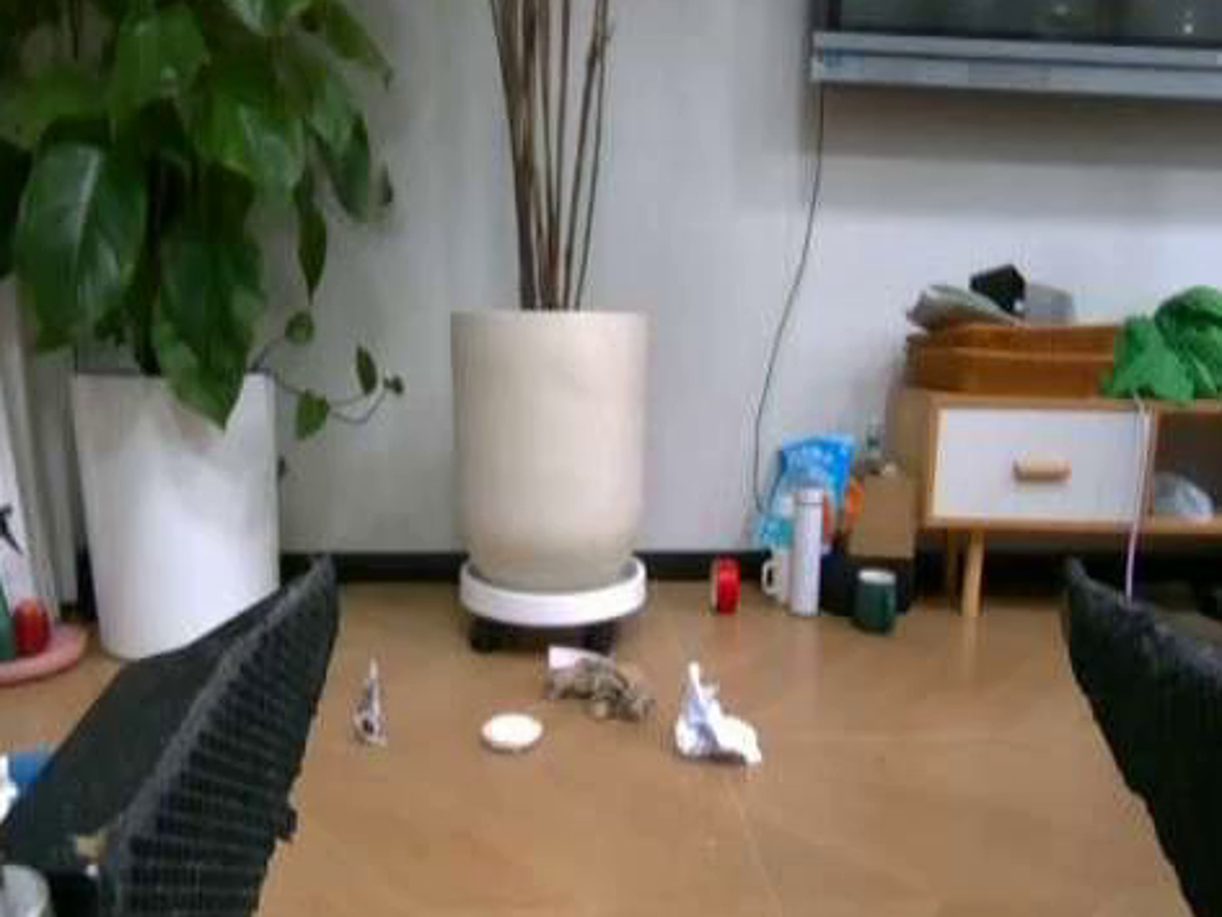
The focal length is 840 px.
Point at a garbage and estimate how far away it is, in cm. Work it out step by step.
Pixel: (612, 690)
Edges: (551, 667), (652, 707)
Size in the image = √((652 − 551)² + (707 − 667)²) = 109 px
True size ≈ 19.2 cm
Distance = focal length × true size ÷ size in the image = 840 × 19.2 ÷ 109 = 148.0 cm
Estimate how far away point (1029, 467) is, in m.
1.755
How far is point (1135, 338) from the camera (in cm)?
186.3
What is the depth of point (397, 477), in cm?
204.6
